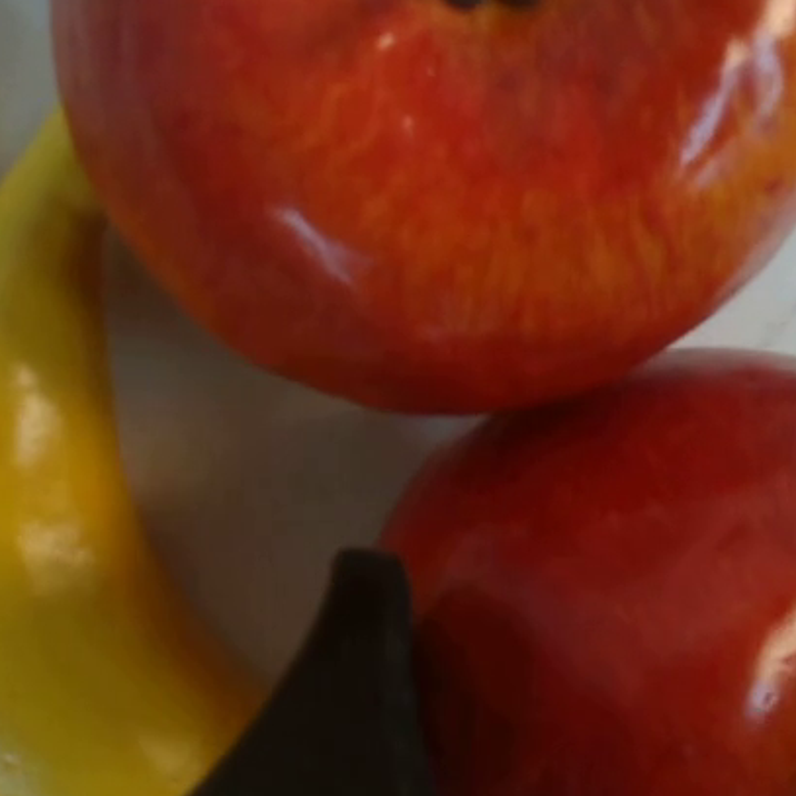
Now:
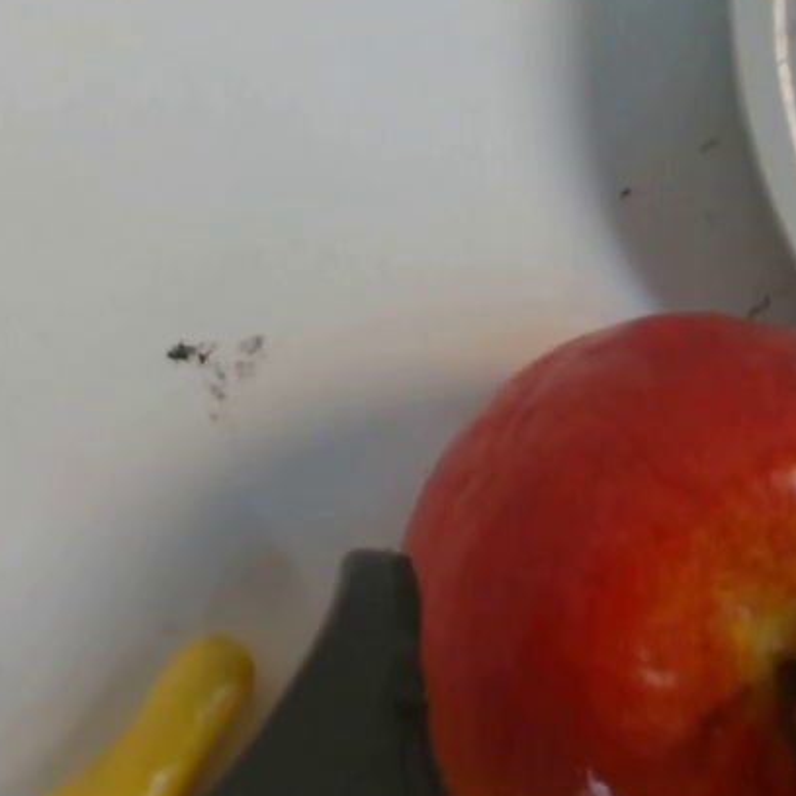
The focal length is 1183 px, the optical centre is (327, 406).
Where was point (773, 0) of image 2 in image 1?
out of view
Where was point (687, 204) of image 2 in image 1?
out of view
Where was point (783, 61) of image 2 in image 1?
out of view
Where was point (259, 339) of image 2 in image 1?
out of view
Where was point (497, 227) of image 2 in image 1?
out of view
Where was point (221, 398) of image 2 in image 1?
out of view
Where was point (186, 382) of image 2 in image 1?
out of view
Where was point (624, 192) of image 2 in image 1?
out of view
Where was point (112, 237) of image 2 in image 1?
out of view
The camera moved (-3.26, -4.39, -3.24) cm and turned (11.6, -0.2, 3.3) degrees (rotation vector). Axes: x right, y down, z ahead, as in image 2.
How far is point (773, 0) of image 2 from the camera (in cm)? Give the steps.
Match in image 1: out of view, so can't triangulate
Depth: about 19.2 cm
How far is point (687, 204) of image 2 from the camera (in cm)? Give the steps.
Match in image 1: out of view, so can't triangulate
Depth: about 20.1 cm
